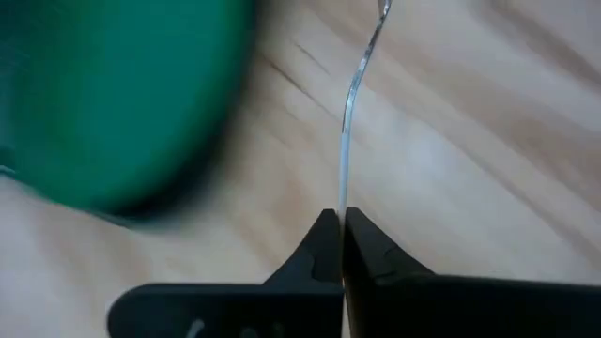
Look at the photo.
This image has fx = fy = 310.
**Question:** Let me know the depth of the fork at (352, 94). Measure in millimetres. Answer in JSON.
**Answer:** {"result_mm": 208}

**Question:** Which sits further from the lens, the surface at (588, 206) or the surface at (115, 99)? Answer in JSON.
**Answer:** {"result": "surface at (115, 99)"}

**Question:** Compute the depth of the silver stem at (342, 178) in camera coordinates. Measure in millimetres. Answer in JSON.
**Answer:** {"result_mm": 200}

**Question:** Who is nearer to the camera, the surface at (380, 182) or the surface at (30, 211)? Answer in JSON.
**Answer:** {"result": "surface at (380, 182)"}

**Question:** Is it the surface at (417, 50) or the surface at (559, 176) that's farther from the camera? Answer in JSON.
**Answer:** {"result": "surface at (417, 50)"}

